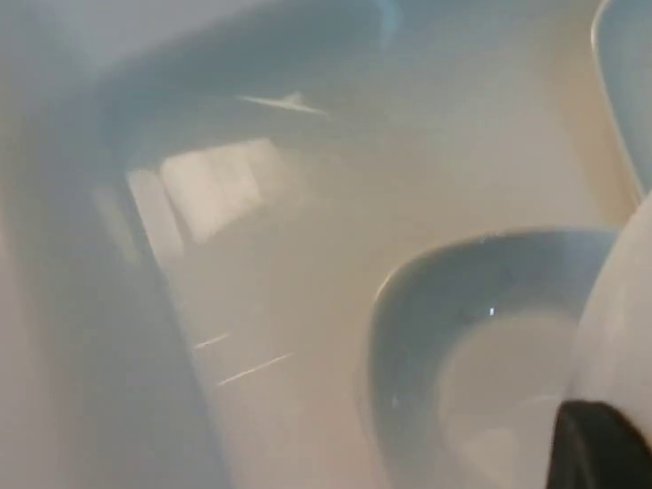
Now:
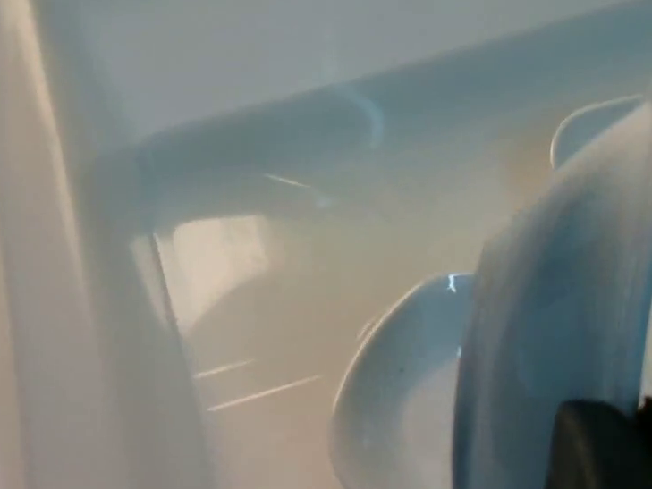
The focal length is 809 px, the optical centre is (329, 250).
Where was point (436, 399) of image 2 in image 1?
[474, 356]
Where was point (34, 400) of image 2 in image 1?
[15, 387]
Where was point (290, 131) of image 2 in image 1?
[279, 41]
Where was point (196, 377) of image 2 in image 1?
[196, 348]
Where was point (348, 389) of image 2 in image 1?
[367, 355]
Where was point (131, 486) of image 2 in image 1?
[133, 477]
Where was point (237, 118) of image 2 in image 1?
[216, 30]
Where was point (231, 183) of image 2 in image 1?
[215, 111]
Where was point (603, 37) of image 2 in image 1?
out of view
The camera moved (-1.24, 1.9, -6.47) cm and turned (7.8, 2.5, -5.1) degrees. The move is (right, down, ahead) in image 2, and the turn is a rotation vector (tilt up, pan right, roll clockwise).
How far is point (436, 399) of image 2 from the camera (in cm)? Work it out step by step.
Same point in image 1: (474, 356)
Lens distortion: small
With the camera's turn undone = (474, 356) rotated by (-7.8, -2.5, 5.1) degrees = (426, 481)
Shift in y = 481 − 399 = 82 px
Pixels from centre = 481 − 250 = 231 px
Depth = (focal length × move down − pixels from centre × move ahead) ÷ shift = (809 × 1.9 − 231 × (-6.47)) ÷ 82 = (1537.1 − (-1494.57)) ÷ 82 = 3031.67 ÷ 82 = 37.0 cm
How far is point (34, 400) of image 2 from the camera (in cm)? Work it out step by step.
Same point in image 1: (15, 387)
Lens distortion: small
With the camera's turn undone = (15, 387) rotated by (-7.8, -2.5, 5.1) degrees = (-54, 475)
Shift in x = -54 − 34 = -88 px
Pixels from centre = -54 − 329 = -383 px
Depth = (focal length × move right − pixels from centre × move ahead) ÷ shift = (809 × (-1.24) − (-383) × (-6.47)) ÷ (-88) = (-1003.16 − 2478.01) ÷ (-88) = -3481.17 ÷ (-88) = 39.6 cm
